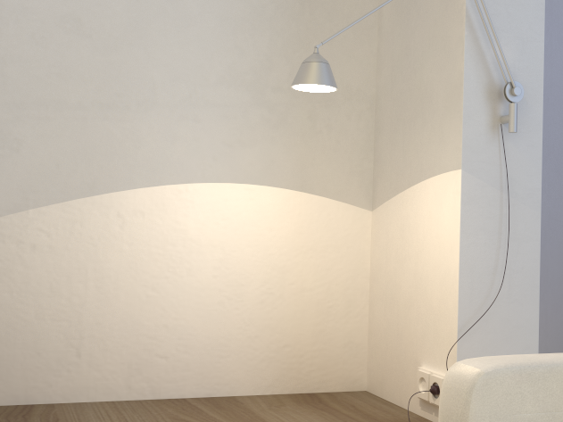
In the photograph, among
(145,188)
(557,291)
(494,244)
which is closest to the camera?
(494,244)

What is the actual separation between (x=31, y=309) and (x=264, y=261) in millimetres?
932

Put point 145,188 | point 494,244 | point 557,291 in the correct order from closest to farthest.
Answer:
1. point 494,244
2. point 145,188
3. point 557,291

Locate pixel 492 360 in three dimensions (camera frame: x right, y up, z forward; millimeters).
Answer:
(481, -342, 1810)

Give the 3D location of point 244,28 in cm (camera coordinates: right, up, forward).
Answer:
(-16, 76, 329)

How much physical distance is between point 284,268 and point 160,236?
0.54 m

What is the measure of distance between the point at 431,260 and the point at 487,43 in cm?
83

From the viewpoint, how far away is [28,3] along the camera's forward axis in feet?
9.85

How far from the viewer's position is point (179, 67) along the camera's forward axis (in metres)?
3.19

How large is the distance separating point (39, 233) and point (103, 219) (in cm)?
24

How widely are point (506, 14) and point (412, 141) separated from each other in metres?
0.61

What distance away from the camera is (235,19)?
328 cm

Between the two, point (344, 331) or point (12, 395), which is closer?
point (12, 395)

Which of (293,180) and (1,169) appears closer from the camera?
(1,169)

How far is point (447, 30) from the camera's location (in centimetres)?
294

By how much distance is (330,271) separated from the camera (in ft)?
11.2

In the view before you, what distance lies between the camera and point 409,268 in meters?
3.14

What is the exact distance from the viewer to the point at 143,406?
3025 mm

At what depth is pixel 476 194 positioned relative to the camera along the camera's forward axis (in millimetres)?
2837

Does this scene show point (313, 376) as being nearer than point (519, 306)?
No

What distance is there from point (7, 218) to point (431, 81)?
1686 mm

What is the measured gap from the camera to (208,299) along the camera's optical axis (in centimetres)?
323

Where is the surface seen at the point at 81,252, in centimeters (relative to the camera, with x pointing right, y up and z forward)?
(-77, -16, 306)
